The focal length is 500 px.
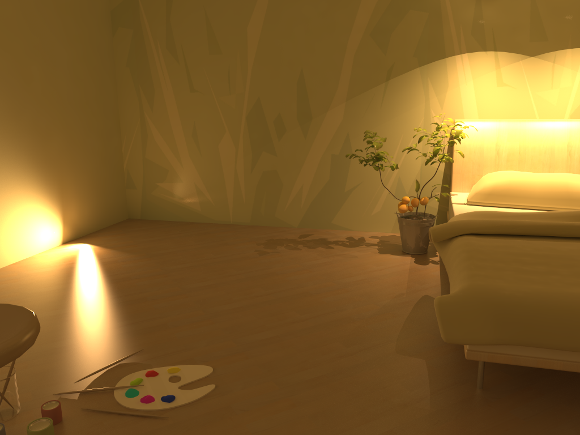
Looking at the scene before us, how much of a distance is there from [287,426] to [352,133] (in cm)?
270

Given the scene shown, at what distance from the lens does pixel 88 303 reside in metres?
2.68

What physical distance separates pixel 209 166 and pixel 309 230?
3.38 ft

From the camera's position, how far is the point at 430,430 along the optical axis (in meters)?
1.61

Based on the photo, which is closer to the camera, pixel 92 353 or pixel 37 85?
pixel 92 353

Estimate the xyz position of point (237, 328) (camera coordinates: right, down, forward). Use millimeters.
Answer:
(-245, 521, 2351)

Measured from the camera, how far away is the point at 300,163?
13.4 feet

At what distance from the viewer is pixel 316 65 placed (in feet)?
12.8

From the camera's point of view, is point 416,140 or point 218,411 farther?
point 416,140

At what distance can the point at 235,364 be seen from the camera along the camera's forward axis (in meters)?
2.03

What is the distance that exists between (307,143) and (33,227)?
6.95ft

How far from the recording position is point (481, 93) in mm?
3624

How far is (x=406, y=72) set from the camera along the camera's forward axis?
3727mm

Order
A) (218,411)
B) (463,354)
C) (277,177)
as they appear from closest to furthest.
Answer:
(218,411) → (463,354) → (277,177)

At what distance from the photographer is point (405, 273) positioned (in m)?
3.08

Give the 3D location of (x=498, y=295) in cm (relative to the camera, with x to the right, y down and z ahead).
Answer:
(67, 25, 162)

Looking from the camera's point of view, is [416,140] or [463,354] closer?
[463,354]

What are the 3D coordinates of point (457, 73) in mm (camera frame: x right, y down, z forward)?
(1212, -1040, 3638)

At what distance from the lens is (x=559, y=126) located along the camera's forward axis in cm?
346

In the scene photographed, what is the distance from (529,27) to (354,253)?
1965 mm

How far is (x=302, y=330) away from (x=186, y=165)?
2460 mm

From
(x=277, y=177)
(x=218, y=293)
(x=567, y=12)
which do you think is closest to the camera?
(x=218, y=293)

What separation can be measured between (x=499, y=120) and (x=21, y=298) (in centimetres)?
328
